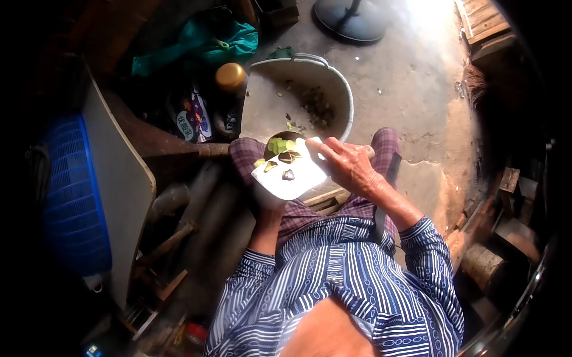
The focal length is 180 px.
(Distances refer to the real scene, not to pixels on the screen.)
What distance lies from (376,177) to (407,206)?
8.8 centimetres

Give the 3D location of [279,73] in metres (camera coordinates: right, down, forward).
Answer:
(0.002, -0.472, 0.679)

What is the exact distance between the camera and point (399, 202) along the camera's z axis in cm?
28.1

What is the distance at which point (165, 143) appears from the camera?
35.8cm

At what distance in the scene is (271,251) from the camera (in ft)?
1.233

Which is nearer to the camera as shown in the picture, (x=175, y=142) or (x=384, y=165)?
(x=175, y=142)

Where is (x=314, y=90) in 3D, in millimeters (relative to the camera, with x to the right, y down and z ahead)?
(165, -431, 756)

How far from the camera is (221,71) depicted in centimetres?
62.0

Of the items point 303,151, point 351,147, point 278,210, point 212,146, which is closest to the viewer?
point 351,147

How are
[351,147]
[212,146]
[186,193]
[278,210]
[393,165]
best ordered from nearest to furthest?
[351,147] < [278,210] < [393,165] < [212,146] < [186,193]

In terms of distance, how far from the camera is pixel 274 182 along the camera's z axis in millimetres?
280

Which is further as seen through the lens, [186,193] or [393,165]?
[186,193]

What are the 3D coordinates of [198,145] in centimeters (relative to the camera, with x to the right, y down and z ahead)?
(-22.9, -10.9, 47.8)

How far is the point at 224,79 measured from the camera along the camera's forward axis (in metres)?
0.638

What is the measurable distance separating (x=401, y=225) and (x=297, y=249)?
9.29 inches

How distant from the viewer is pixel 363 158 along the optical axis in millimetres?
287

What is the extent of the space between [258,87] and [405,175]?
850 mm

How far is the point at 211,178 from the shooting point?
2.983ft

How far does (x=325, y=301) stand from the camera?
19.6 centimetres

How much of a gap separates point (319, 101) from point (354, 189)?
2.035 ft

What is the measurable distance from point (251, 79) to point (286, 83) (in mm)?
156

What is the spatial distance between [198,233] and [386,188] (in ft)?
3.247

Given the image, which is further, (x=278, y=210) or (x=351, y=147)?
(x=278, y=210)
